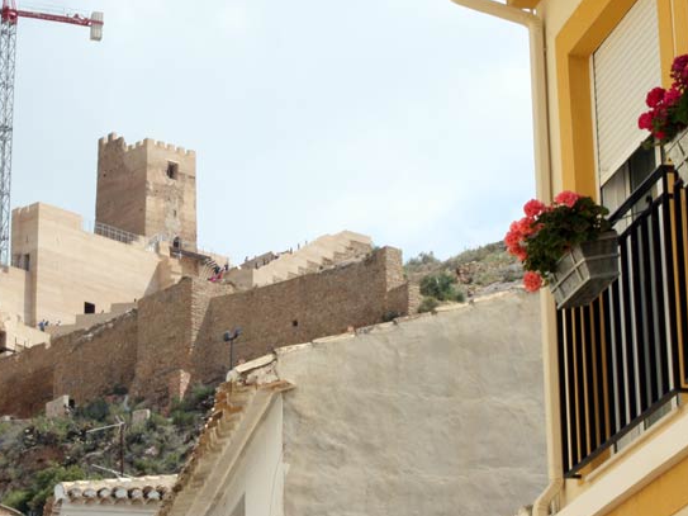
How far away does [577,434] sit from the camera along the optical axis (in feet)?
25.2

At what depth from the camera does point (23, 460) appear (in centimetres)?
6584

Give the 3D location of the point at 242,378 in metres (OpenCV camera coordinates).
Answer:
(-0.64, 0.76, 13.17)

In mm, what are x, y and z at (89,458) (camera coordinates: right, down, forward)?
(-7717, 6072, 62820)

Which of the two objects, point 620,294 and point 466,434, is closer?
point 620,294

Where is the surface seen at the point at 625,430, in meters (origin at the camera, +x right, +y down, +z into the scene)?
(0.95, 0.59, 7.12)

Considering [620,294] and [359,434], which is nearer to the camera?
[620,294]

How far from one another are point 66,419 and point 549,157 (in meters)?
61.1

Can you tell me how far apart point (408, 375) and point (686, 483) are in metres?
6.89

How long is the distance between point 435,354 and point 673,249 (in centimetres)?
677

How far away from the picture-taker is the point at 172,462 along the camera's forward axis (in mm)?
58730

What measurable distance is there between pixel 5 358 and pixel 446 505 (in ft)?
215

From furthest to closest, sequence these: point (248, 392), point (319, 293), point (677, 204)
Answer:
1. point (319, 293)
2. point (248, 392)
3. point (677, 204)

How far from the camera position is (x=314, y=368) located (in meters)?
13.3

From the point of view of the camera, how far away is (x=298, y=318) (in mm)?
63210

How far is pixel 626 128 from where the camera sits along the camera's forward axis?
26.0ft

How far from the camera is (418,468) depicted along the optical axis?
13.2 meters

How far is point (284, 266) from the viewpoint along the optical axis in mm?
76237

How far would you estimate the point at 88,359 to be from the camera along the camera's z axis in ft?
241

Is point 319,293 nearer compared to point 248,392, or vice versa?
point 248,392

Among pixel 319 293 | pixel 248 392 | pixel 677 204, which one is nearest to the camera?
pixel 677 204

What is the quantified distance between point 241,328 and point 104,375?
8.30 m

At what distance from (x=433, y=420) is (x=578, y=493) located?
19.0 ft
